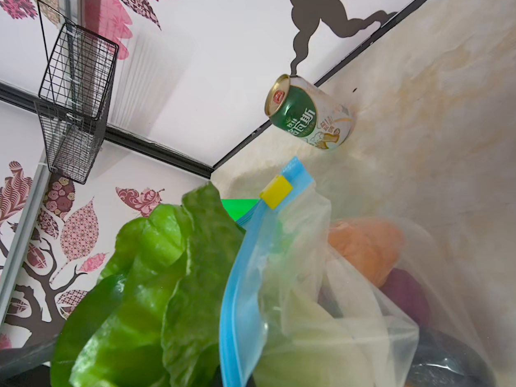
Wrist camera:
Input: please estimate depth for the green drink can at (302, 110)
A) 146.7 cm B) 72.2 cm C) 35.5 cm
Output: C) 35.5 cm
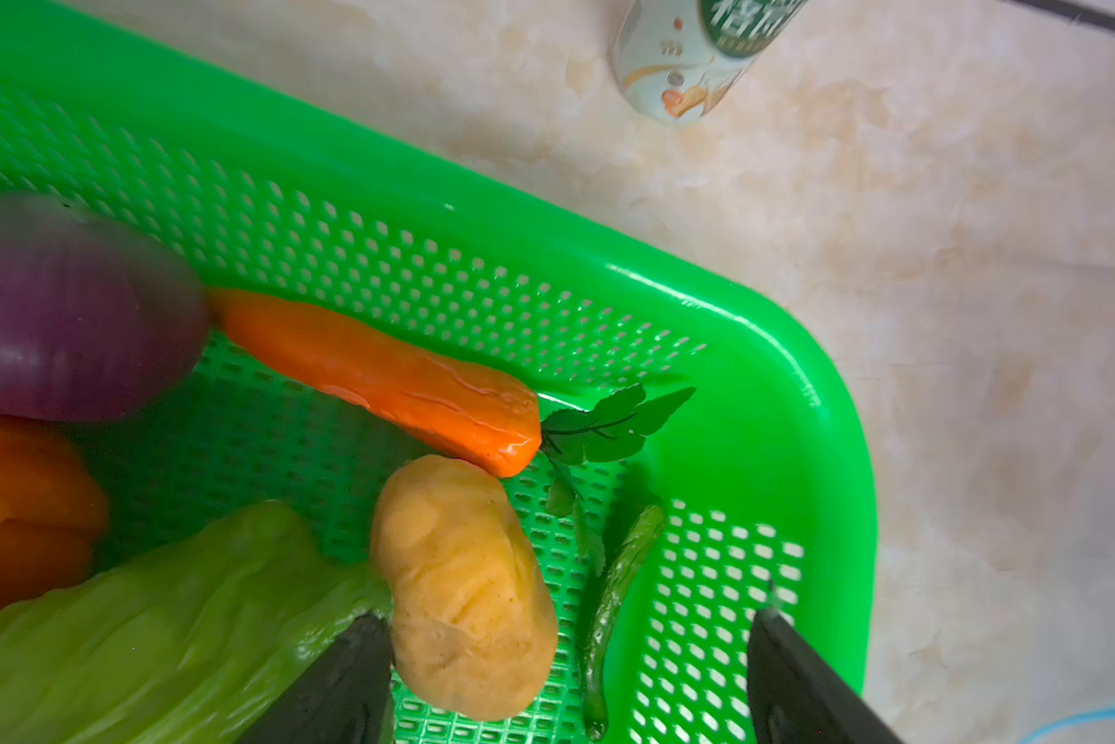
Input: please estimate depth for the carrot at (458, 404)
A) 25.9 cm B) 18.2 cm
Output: B) 18.2 cm
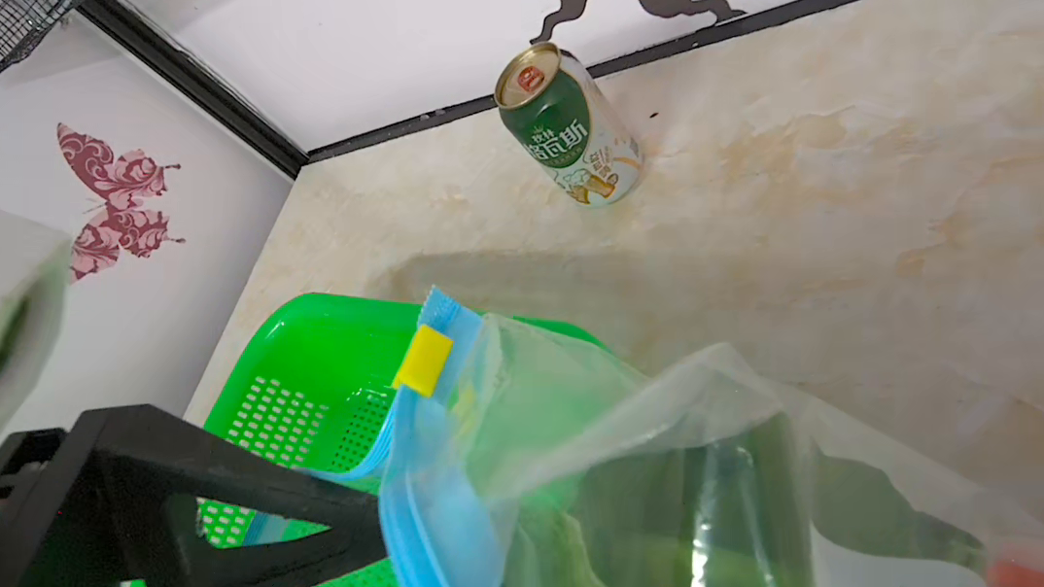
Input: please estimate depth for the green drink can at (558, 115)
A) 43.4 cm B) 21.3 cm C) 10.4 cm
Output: A) 43.4 cm
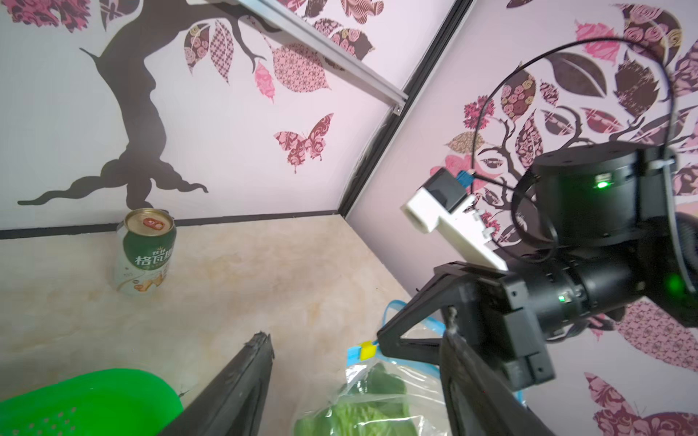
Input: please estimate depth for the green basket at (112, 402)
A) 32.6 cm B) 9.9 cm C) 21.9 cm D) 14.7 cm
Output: C) 21.9 cm
